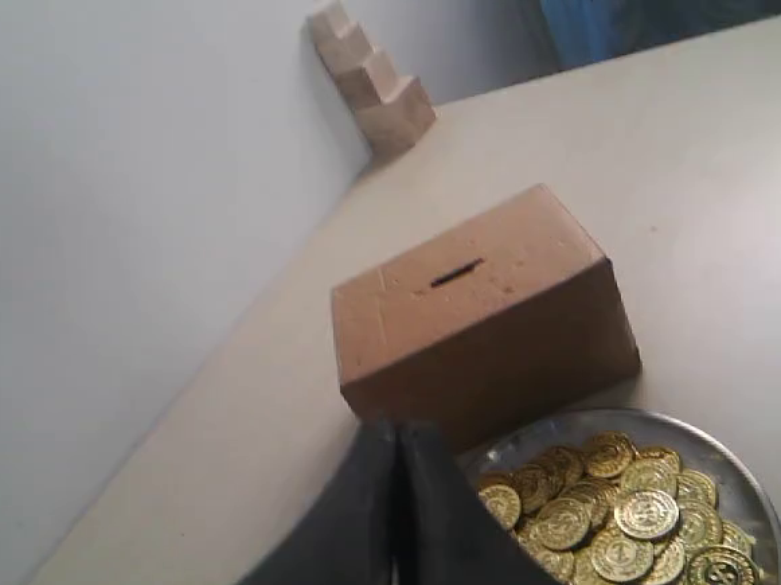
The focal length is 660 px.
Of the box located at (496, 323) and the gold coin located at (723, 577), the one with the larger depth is the box.
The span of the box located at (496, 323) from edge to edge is 19.1 centimeters.
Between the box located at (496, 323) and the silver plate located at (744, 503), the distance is 16.8 centimeters.
